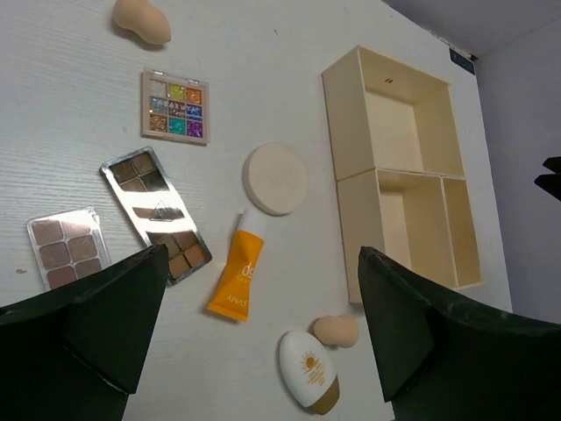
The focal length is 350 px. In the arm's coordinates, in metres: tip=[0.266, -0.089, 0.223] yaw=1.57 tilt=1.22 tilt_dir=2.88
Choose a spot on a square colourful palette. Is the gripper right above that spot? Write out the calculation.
Square colourful palette: at (176, 106)
Where the gripper would land: (136, 278)
Error right in the image ≈ 0.019 m
Error up in the image ≈ 0.179 m
Image right, in the arm's axes = (cos(yaw), sin(yaw)) = (cos(1.57), sin(1.57)) = (0.001, 1.000)
Image up, in the arm's axes = (-sin(yaw), cos(yaw)) = (-1.000, 0.001)
Move = error right · image right + error up · image up = 0.019 · (0.001, 1.000) + 0.179 · (-1.000, 0.001) = (-0.179, 0.019) m
Target = tip + move = (0.266, -0.089) + (-0.179, 0.019) = (0.087, -0.070) m
Distance to move = √((-0.179)² + 0.019²) = 0.180 m
Lined up (within 0.02 m)? 0.180 ≥ 0.02, so no
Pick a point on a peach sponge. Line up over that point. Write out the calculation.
Peach sponge: at (337, 330)
Where the gripper would land: (136, 278)
Error right in the image ≈ 0.227 m
Error up in the image ≈ -0.051 m
Image right, in the arm's axes = (cos(yaw), sin(yaw)) = (cos(1.57), sin(1.57)) = (0.001, 1.000)
Image up, in the arm's axes = (-sin(yaw), cos(yaw)) = (-1.000, 0.001)
Move = error right · image right + error up · image up = 0.227 · (0.001, 1.000) + (-0.051) · (-1.000, 0.001) = (0.051, 0.227) m
Target = tip + move = (0.266, -0.089) + (0.051, 0.227) = (0.317, 0.138) m
Distance to move = √(0.051² + 0.227²) = 0.233 m
Lined up already (within 0.02 m)? 0.233 ≥ 0.02, so no
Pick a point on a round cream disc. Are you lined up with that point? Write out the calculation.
Round cream disc: at (275, 180)
Where the gripper would land: (136, 278)
Error right in the image ≈ 0.143 m
Error up in the image ≈ 0.121 m
Image right, in the arm's axes = (cos(yaw), sin(yaw)) = (cos(1.57), sin(1.57)) = (0.001, 1.000)
Image up, in the arm's axes = (-sin(yaw), cos(yaw)) = (-1.000, 0.001)
Move = error right · image right + error up · image up = 0.143 · (0.001, 1.000) + 0.121 · (-1.000, 0.001) = (-0.121, 0.143) m
Target = tip + move = (0.266, -0.089) + (-0.121, 0.143) = (0.145, 0.054) m
Distance to move = √((-0.121)² + 0.143²) = 0.187 m
Lined up (within 0.02 m)? 0.187 ≥ 0.02, so no
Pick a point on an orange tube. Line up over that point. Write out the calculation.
Orange tube: at (238, 279)
Where the gripper would land: (136, 278)
Error right in the image ≈ 0.092 m
Error up in the image ≈ 0.002 m
Image right, in the arm's axes = (cos(yaw), sin(yaw)) = (cos(1.57), sin(1.57)) = (0.001, 1.000)
Image up, in the arm's axes = (-sin(yaw), cos(yaw)) = (-1.000, 0.001)
Move = error right · image right + error up · image up = 0.092 · (0.001, 1.000) + 0.002 · (-1.000, 0.001) = (-0.002, 0.092) m
Target = tip + move = (0.266, -0.089) + (-0.002, 0.092) = (0.264, 0.003) m
Distance to move = √((-0.002)² + 0.092²) = 0.092 m
Lined up already (within 0.02 m)? 0.092 ≥ 0.02, so no
